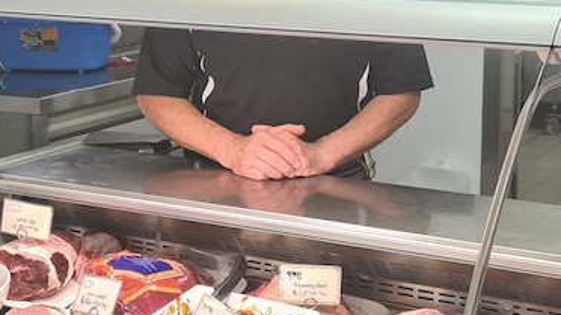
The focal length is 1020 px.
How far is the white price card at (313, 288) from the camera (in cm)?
249.6
